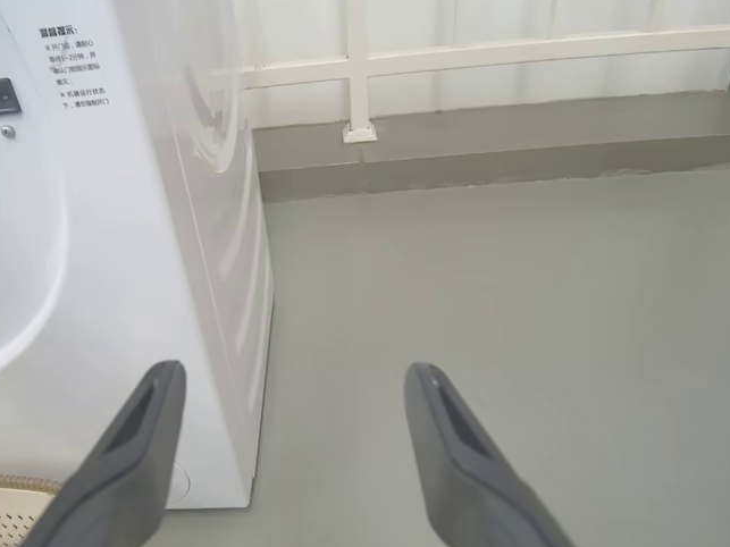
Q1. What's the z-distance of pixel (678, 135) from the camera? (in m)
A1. About 1.102m

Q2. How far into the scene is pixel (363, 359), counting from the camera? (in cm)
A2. About 73.9cm

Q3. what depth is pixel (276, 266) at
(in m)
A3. About 0.910m

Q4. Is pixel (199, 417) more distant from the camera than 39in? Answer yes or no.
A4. No

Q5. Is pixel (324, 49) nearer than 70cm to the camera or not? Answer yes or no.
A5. No

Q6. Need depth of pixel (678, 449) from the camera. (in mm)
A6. About 621mm

